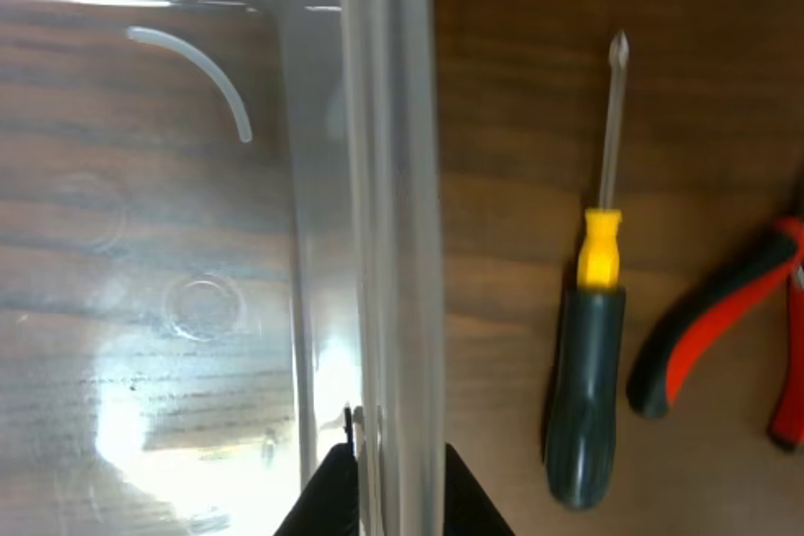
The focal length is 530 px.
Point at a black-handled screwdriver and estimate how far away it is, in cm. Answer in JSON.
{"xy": [580, 427], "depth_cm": 16.7}
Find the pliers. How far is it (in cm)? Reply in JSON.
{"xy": [795, 255], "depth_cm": 17.5}
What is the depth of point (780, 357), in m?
0.199
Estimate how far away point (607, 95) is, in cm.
16.2
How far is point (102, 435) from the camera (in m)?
0.154
